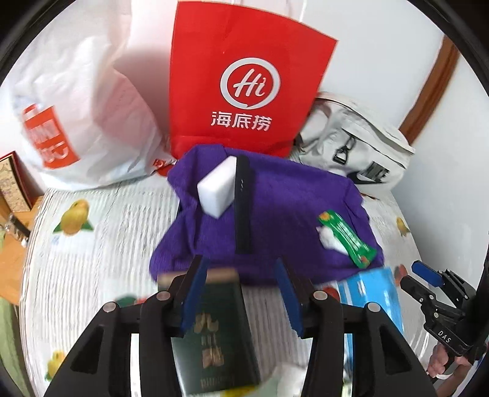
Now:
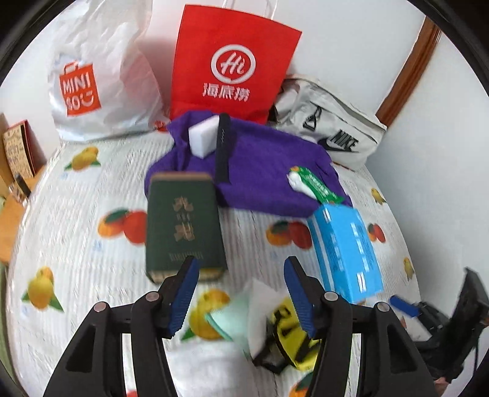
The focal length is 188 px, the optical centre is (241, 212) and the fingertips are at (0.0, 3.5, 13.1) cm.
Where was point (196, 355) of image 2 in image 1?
out of view
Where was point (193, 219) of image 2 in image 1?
[219, 339]
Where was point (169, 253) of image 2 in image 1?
[200, 380]
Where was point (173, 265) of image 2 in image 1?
[203, 390]
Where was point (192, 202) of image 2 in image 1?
[217, 318]
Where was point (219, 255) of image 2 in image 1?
[250, 372]
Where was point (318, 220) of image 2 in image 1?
[351, 289]
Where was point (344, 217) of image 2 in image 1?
[378, 285]
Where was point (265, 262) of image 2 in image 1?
[294, 343]
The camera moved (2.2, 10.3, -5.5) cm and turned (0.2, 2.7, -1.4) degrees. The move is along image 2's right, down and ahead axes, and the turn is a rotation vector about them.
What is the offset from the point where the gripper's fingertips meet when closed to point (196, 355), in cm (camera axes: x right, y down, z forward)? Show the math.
In image 1: out of view, so can't triangulate
Estimated depth ~ 16.1 cm
Right of the camera ~ -5.0 cm
Down from the camera ~ 16.0 cm
From the fingertips = (right, down, depth) - fingertips = (-5.0, 16.0, 16.1) - (0.0, 3.5, 13.1) = (-5.0, 12.5, 3.0) cm
Between the fingers? no
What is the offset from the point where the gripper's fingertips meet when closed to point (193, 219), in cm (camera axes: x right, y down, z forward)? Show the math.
In image 1: (219, 339)
Lens distortion: too large to triangulate
Estimated depth ~ 18.8 cm
Right of the camera = (x - centre x) * depth / focal length = (193 - 241) * 18.8 / 188 = -4.8 cm
Down from the camera = (y - centre y) * depth / focal length = (219 - 212) * 18.8 / 188 = 0.7 cm
From the fingertips = (right, down, depth) - fingertips = (-4.8, 0.7, 18.8) - (0.0, 3.5, 13.1) = (-4.8, -2.8, 5.7) cm
Between the fingers? no
